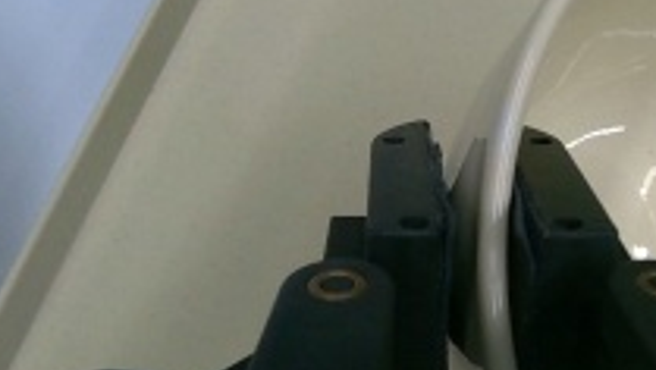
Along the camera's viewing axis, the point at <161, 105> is 221 mm out.
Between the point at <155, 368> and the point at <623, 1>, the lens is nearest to the point at <623, 1>.
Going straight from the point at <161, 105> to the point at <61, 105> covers 31 mm.
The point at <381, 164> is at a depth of 100 mm.
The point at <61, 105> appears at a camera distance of 224 mm.
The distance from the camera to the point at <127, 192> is 217 mm.
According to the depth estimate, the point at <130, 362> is 209 mm from the camera.
